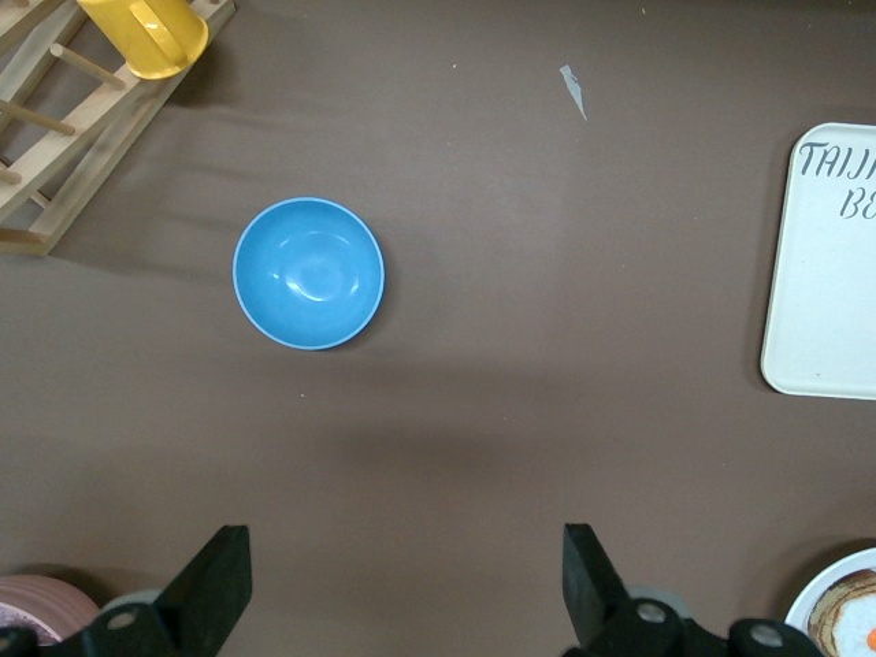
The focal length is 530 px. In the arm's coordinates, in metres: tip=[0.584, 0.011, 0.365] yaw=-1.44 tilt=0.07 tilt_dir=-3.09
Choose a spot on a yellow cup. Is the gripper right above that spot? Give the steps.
Yellow cup: at (159, 34)
Spot straight below the gripper: (434, 338)
Error right in the image ≈ -0.202 m
Error up in the image ≈ 0.254 m
Image right, in the arm's axes = (cos(yaw), sin(yaw)) = (cos(-1.44), sin(-1.44)) = (0.130, -0.991)
Image up, in the arm's axes = (-sin(yaw), cos(yaw)) = (0.991, 0.130)
Move = error right × image right + error up × image up = -0.202 × (0.130, -0.991) + 0.254 × (0.991, 0.130) = (0.225, 0.233) m
New position = tip + move = (0.584, 0.011) + (0.225, 0.233) = (0.809, 0.244) m
Distance to move = √(0.225² + 0.233²) = 0.324 m
Lined up (within 0.02 m)? 0.324 ≥ 0.02, so no
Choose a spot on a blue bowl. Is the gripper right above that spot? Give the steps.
Blue bowl: at (308, 260)
Spot straight below the gripper: (434, 338)
Error right in the image ≈ -0.118 m
Error up in the image ≈ 0.081 m
Image right, in the arm's axes = (cos(yaw), sin(yaw)) = (cos(-1.44), sin(-1.44)) = (0.130, -0.991)
Image up, in the arm's axes = (-sin(yaw), cos(yaw)) = (0.991, 0.130)
Move = error right × image right + error up × image up = -0.118 × (0.130, -0.991) + 0.081 × (0.991, 0.130) = (0.065, 0.127) m
New position = tip + move = (0.584, 0.011) + (0.065, 0.127) = (0.649, 0.138) m
Distance to move = √(0.065² + 0.127²) = 0.143 m
Lined up (within 0.02 m)? 0.143 ≥ 0.02, so no
